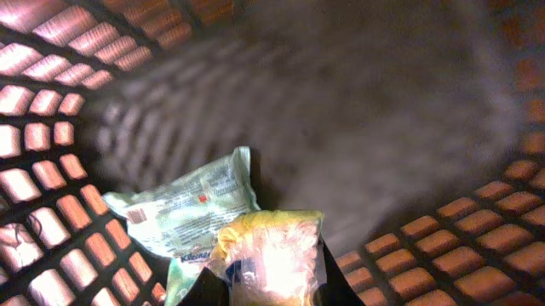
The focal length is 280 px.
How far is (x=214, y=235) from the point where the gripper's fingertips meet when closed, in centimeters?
14.0

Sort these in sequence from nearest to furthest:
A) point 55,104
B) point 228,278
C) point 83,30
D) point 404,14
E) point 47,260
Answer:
point 228,278 → point 83,30 → point 47,260 → point 55,104 → point 404,14

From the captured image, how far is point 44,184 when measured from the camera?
19.6 cm

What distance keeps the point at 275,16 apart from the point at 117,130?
170 millimetres

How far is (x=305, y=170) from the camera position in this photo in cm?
25.2

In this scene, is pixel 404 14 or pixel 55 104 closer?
pixel 55 104

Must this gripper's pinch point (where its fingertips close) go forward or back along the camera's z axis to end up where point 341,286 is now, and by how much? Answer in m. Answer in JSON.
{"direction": "back", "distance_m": 0.030}

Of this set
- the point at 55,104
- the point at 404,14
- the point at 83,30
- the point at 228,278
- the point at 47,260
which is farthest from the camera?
the point at 404,14

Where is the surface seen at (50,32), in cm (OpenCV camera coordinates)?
(-11.8, -6.4, 14.5)

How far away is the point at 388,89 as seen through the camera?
24.1 cm

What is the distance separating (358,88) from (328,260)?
0.637 feet

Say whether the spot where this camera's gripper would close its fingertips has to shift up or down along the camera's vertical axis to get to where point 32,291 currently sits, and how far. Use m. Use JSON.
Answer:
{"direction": "down", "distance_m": 0.047}

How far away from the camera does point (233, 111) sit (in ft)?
0.798

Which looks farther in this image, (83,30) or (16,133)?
(16,133)

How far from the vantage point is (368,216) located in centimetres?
25.8

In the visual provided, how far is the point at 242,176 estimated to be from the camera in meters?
0.238

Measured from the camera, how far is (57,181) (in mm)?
206

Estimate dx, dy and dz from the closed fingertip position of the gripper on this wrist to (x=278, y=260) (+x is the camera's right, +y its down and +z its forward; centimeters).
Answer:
(0.2, -0.4, -2.0)

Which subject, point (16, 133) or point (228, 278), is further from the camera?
point (16, 133)

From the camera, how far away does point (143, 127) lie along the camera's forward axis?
0.245 m

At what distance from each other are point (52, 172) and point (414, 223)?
30.1 cm

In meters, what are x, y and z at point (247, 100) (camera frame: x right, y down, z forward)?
(-0.023, -0.046, 0.242)

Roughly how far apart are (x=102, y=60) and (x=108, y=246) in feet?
0.473

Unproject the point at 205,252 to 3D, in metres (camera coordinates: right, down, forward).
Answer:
(-0.055, 0.081, 0.224)

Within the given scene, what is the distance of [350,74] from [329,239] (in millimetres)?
152

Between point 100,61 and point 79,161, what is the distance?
0.304ft

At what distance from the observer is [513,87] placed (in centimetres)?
23.1
